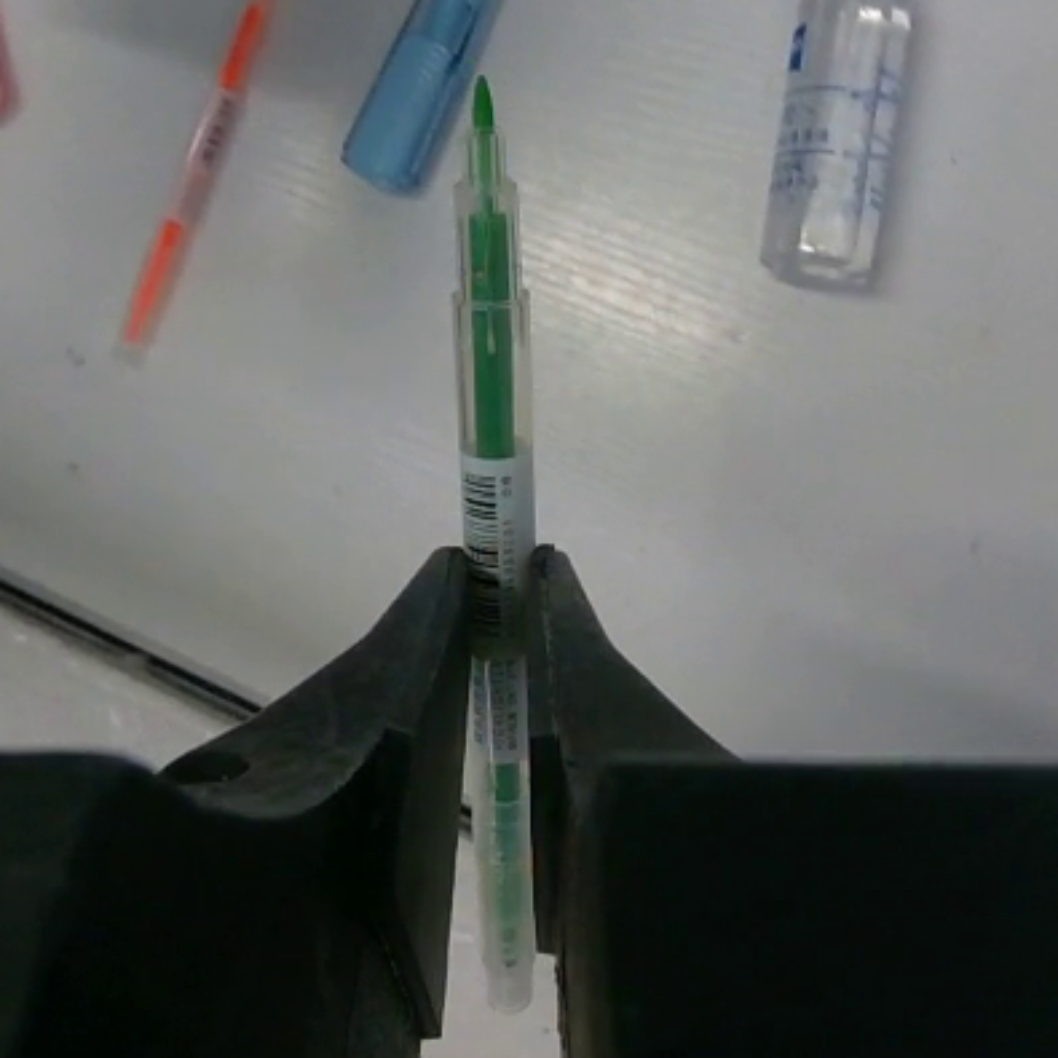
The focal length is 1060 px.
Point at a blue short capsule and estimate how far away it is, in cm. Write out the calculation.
Location: (424, 62)
Edge pixels: (392, 44), (472, 81)
Size in the image = sqrt((472 - 392)^2 + (81 - 44)^2) = 88 px
Actual size: about 2.8 cm
Distance from the camera = focal length * actual size / size in the image = 1060 * 2.8 / 88 = 33.7 cm
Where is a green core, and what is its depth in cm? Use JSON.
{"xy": [491, 384], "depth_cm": 13.0}
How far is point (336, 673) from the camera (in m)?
0.098
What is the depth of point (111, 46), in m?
0.374
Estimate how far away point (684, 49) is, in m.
0.326
